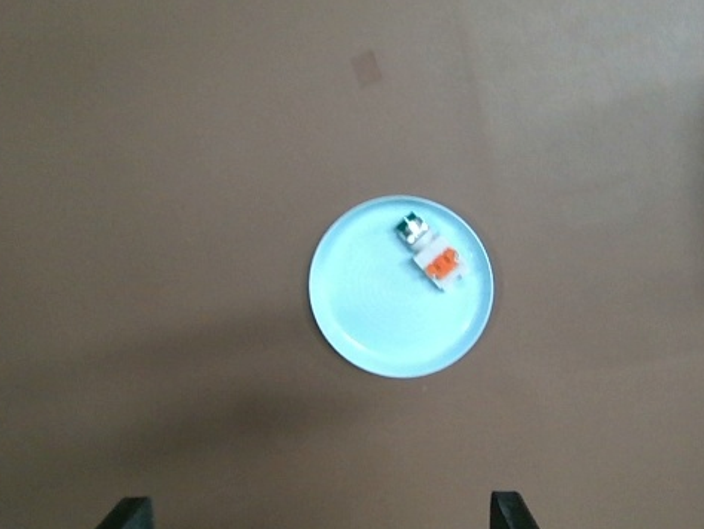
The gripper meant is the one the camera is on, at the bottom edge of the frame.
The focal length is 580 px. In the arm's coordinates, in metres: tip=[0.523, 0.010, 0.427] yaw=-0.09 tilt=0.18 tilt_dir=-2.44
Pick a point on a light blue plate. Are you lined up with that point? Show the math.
Light blue plate: pixel (385, 318)
Where the gripper would land: (406, 259)
Error right in the picture ≈ -0.022 m
Error up in the picture ≈ -0.060 m
Picture right, in the arm's axes = (cos(yaw), sin(yaw)) = (cos(-0.09), sin(-0.09)) = (0.996, -0.090)
Picture up, in the arm's axes = (-sin(yaw), cos(yaw)) = (0.090, 0.996)
Move = error right × picture right + error up × picture up = -0.022 × (0.996, -0.090) + (-0.060) × (0.090, 0.996) = (-0.027, -0.058) m
Target = tip + move = (0.523, 0.010) + (-0.027, -0.058) = (0.496, -0.048) m
Length of the move = √((-0.027)² + (-0.058)²) = 0.064 m
Lined up (within 0.02 m)? 0.064 ≥ 0.02, so no
